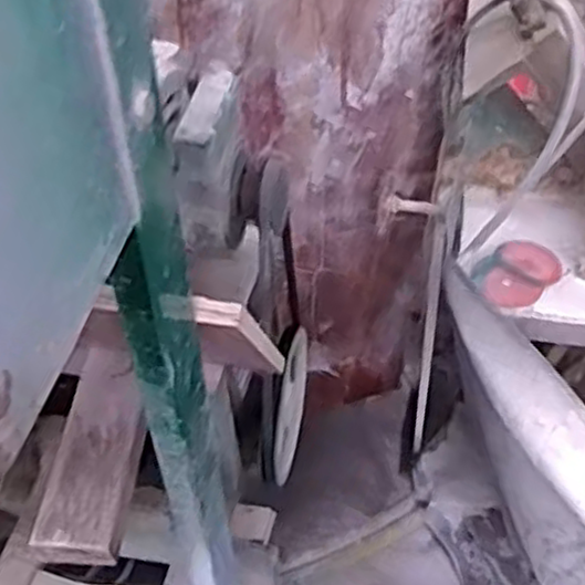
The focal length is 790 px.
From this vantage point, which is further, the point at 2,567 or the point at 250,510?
the point at 250,510

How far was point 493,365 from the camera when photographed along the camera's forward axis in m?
0.956

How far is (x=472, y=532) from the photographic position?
4.550 feet

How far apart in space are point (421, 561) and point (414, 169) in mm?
709

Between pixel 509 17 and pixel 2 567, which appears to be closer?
pixel 2 567

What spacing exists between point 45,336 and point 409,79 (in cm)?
91.0

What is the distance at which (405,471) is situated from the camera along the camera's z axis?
1.553m

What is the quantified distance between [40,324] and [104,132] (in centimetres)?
9.7

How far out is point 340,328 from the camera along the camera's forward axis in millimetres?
1490

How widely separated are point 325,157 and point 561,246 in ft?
1.217

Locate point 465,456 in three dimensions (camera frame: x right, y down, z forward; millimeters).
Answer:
(331, 314, 1460)

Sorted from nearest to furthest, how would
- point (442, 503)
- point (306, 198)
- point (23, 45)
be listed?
point (23, 45)
point (306, 198)
point (442, 503)

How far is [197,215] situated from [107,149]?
1.297 ft

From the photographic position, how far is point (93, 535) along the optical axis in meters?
0.692

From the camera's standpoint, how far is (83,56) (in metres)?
0.344

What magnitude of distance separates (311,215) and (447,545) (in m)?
0.657

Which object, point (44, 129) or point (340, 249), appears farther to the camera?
point (340, 249)

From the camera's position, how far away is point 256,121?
1.113 m

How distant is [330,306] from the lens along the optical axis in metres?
1.438

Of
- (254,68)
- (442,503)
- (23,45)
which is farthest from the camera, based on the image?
(442,503)

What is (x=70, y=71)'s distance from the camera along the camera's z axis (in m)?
0.337

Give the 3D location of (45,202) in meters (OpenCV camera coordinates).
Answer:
(-0.094, -0.034, 0.325)

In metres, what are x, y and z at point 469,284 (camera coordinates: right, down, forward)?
(0.224, -0.010, 0.976)
